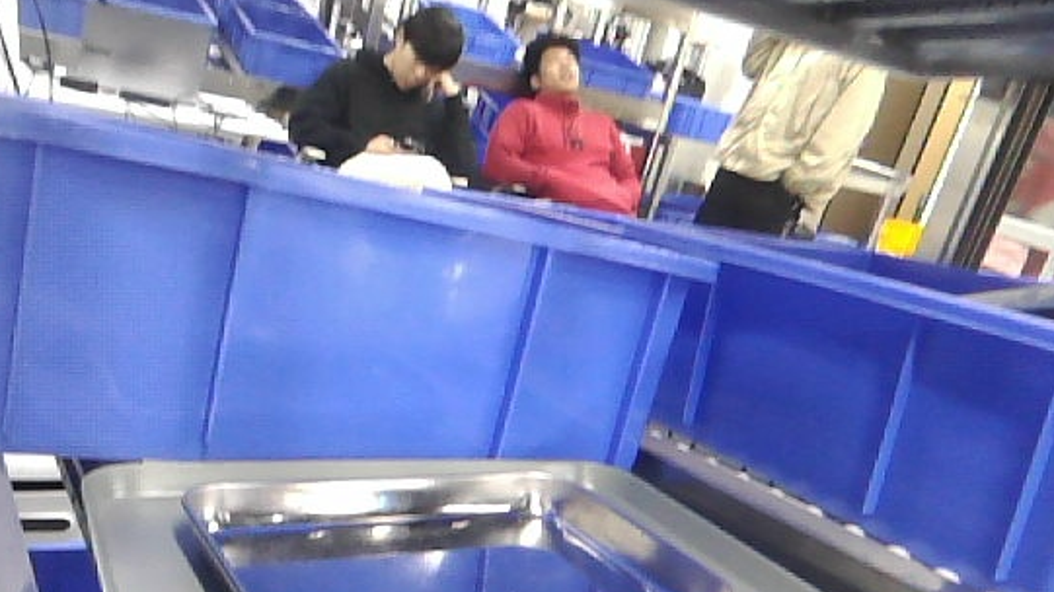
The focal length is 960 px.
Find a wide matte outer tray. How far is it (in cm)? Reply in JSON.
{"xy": [571, 565], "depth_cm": 54.9}
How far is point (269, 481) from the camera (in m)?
0.52
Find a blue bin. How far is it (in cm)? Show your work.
Pixel: (338, 314)
Edges: (281, 456), (329, 169)
Apparent size = sqrt((329 - 281)^2 + (456 - 169)^2) = 291 px
Real size: about 16.6 cm
Distance = focal length * real size / apparent size = 960 * 16.6 / 291 = 54.8 cm
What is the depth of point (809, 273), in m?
0.69
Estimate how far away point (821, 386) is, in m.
0.69
